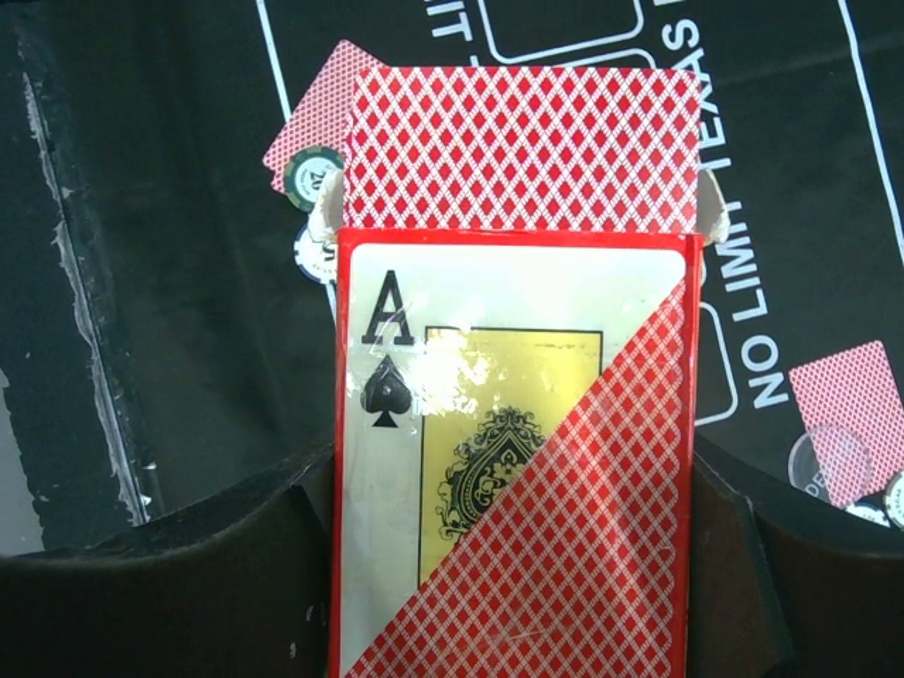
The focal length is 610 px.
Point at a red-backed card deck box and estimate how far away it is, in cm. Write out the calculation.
Location: (517, 240)
Edges: (340, 370), (693, 376)
Span in pixels = √((693 - 340)² + (376 - 370)²) = 353 px
Actual span ≈ 6.2 cm
Depth = focal length · actual span / span in pixels = 610 · 6.2 / 353 = 10.7 cm
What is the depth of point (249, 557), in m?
0.077
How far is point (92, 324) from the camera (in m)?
0.346
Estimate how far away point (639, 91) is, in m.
0.107
